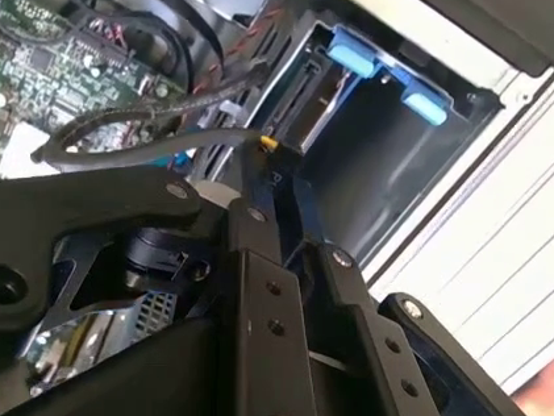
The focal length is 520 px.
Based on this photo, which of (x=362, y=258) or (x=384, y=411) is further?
(x=362, y=258)

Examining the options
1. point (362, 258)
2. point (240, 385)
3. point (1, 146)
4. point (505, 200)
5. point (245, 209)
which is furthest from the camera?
point (505, 200)

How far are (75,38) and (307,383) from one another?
11.45 inches

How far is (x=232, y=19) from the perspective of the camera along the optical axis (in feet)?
0.753

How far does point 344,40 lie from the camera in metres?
0.178

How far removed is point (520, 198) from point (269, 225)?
1.033 feet

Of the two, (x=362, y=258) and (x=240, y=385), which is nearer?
(x=240, y=385)

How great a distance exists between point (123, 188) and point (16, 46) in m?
0.261

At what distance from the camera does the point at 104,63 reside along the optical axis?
0.314 meters

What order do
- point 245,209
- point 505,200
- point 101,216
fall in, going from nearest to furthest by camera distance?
point 101,216 < point 245,209 < point 505,200

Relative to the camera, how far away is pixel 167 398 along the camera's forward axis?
7.1 cm

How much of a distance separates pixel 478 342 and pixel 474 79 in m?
0.334

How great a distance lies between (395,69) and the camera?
192mm

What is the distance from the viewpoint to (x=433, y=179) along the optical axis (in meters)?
0.198

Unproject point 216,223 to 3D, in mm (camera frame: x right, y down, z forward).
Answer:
(-14, 3, 116)

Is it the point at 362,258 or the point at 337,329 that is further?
the point at 362,258

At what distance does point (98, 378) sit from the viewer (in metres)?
0.068

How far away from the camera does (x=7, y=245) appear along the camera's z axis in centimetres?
7.3

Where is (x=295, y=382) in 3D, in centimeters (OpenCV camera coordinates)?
(0.3, 2.5, 7.6)

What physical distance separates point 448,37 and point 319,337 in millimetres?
108

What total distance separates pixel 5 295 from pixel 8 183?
0.077ft

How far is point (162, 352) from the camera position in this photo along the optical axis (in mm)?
78

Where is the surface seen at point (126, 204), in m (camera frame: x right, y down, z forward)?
(-0.029, -0.001, 0.098)
